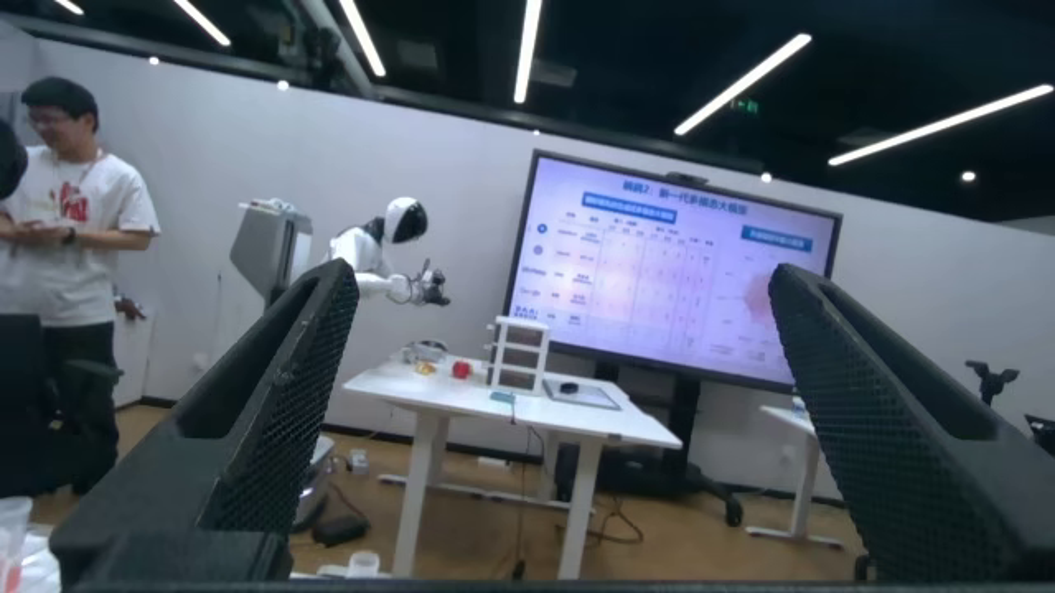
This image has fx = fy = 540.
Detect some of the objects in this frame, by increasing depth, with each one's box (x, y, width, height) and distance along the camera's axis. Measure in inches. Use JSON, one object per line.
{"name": "white humanoid robot", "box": [326, 198, 124, 108], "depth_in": 90.2}
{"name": "large display screen", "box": [506, 152, 335, 238], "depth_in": 125.6}

